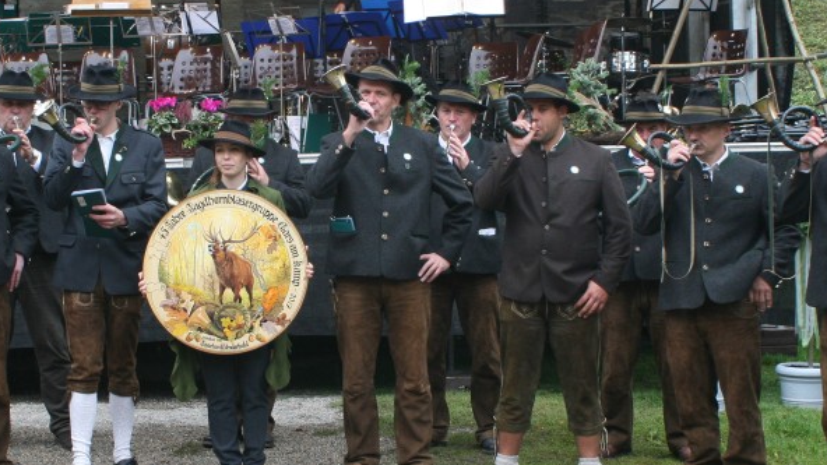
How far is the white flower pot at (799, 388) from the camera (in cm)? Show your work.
Endpoints: (778, 384), (822, 384)
Physical span ≈ 27.3 cm
Span in pixels = 822 - 778 = 44 px
Focal length ≈ 1540 px
Distance = focal length * physical span / span in pixels = 1540 * 27.3 / 44 = 955.5 cm
